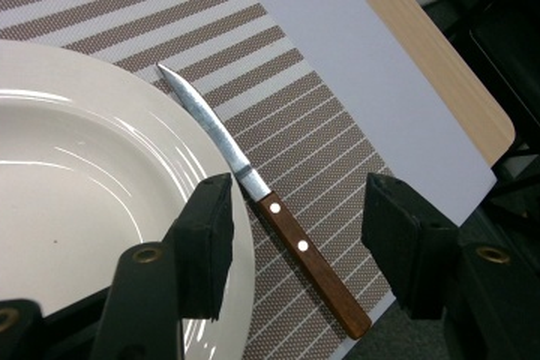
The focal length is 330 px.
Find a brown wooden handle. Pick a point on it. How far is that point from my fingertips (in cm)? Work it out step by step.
Where the fingertips would meet: at (296, 198), depth ≈ 11.2 cm
Brown wooden handle: at (342, 305), depth ≈ 18.8 cm
Ahead = object depth - fingertip depth = 18.8 - 11.2 = 7.6 cm
Right of the fingertips ≈ 3.3 cm
Down from the fingertips ≈ 6.6 cm
Total distance = √(ahead² + right² + down²) = √(7.6² + 3.3² + 6.6²) = 10.6 cm
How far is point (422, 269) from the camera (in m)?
0.073
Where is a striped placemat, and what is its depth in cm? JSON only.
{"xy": [216, 39], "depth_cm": 22.8}
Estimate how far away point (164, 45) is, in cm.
21.5
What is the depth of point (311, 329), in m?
0.190
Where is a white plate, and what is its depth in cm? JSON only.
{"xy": [84, 156], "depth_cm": 16.5}
